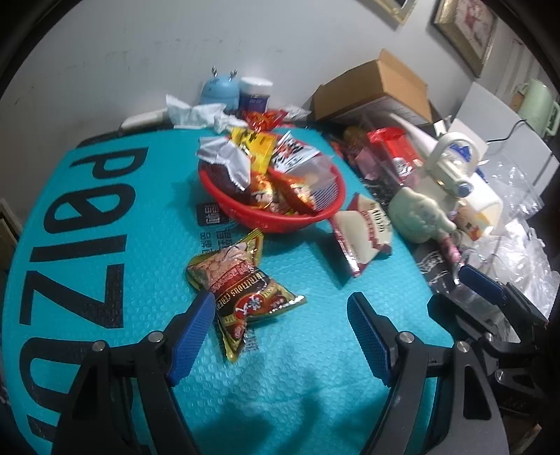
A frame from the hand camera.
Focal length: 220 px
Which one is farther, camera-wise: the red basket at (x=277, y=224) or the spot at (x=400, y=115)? the spot at (x=400, y=115)
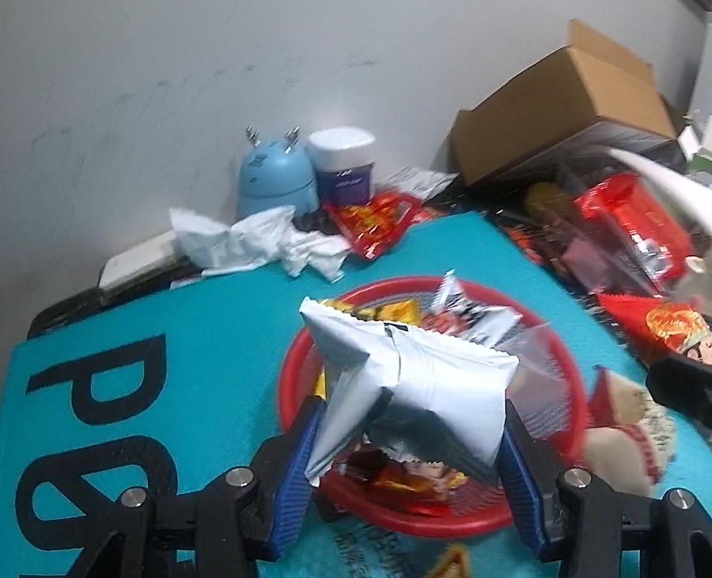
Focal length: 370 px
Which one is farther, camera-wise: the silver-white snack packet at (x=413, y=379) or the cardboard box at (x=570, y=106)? the cardboard box
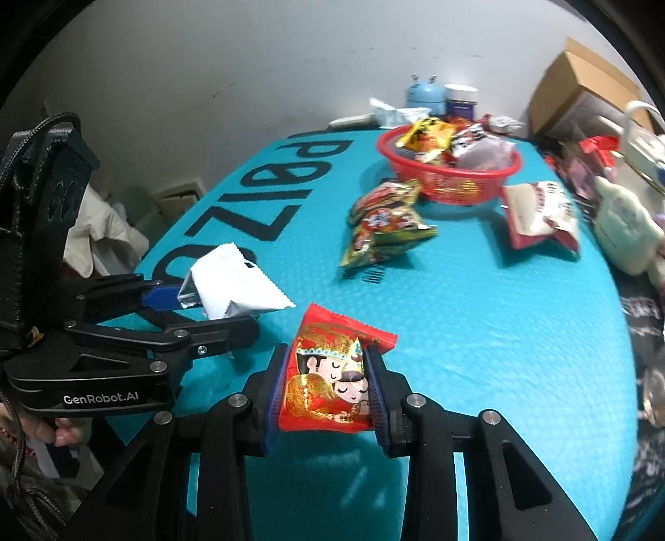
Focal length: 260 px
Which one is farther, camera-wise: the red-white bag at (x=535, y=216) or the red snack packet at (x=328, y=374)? the red-white bag
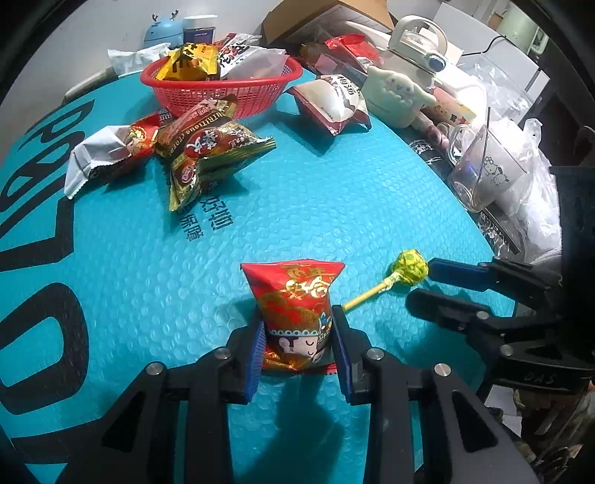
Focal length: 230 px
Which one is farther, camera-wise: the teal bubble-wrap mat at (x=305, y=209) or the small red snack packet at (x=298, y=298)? the teal bubble-wrap mat
